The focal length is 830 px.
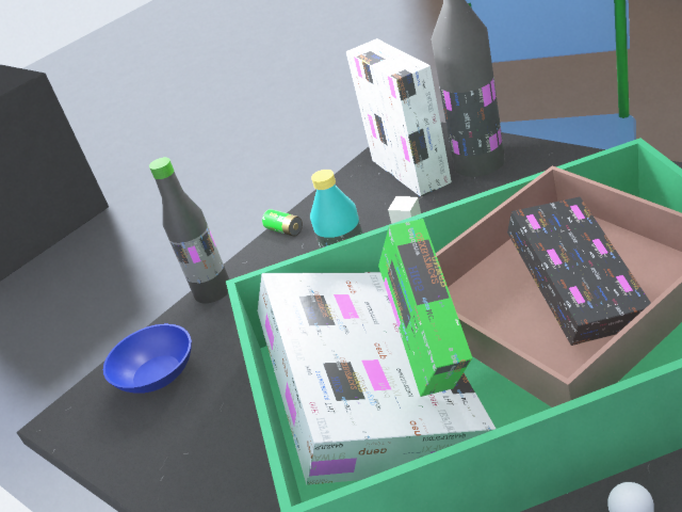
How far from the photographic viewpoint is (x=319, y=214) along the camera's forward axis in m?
1.108

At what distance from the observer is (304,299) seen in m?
1.022

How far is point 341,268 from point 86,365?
5.759ft

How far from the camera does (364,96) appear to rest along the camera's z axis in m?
1.388

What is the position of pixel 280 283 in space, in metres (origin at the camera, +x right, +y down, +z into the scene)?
(-0.076, 0.034, 1.046)

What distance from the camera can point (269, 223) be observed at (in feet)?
4.475

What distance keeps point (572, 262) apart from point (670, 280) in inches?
4.98

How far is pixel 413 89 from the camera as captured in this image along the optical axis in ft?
4.136

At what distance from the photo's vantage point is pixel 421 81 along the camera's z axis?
1261mm

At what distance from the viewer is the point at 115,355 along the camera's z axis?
1.161m

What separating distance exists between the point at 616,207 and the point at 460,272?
20.9 cm

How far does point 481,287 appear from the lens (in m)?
1.021

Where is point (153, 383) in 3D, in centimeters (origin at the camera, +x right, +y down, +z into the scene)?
(-24.4, 16.6, 108.6)

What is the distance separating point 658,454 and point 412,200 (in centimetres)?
57.4

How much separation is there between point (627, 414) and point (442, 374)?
0.185 metres

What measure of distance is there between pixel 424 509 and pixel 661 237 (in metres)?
0.444

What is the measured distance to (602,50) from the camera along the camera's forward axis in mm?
2099

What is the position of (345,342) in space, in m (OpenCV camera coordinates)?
(0.006, 0.101, 0.956)
